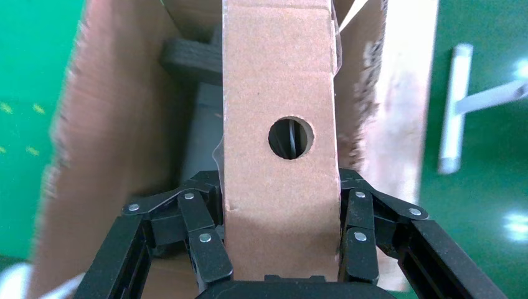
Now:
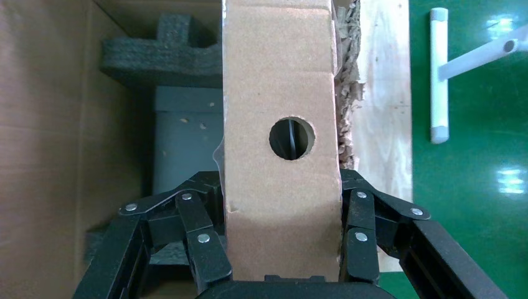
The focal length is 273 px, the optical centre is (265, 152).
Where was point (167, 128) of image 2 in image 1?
[203, 120]
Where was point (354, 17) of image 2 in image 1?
[378, 51]
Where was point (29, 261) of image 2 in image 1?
[88, 206]
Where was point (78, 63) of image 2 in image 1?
[146, 55]
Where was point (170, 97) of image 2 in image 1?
[211, 94]
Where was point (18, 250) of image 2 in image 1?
[84, 195]
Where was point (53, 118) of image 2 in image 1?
[122, 97]
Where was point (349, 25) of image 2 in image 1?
[373, 57]
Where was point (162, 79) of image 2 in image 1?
[208, 78]
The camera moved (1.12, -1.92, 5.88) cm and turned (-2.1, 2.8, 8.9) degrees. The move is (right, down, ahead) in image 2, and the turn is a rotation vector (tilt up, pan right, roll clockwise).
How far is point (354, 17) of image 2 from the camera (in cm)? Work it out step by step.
In image 1: (378, 51)
Lens distortion: small
With the camera's turn undone = (378, 51) rotated by (2.1, -2.8, -8.9) degrees = (347, 26)
Shift in y = 26 − 17 = 9 px, too small to triangulate
Depth by eye ≈ 28.3 cm
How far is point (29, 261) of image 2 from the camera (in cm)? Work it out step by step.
In image 1: (88, 206)
Lens distortion: small
With the camera's turn undone = (88, 206) rotated by (2.1, -2.8, -8.9) degrees = (80, 226)
Shift in x = 80 − 29 = 51 px
Pixels from centre = 80 − 265 = -185 px
Depth = (focal length × move right − pixels from centre × move ahead) / shift = (273 × 1.12 − (-185) × 5.88) / 51 = (305.76 − (-1087.8)) / 51 = 1393.56 / 51 = 27.3 cm
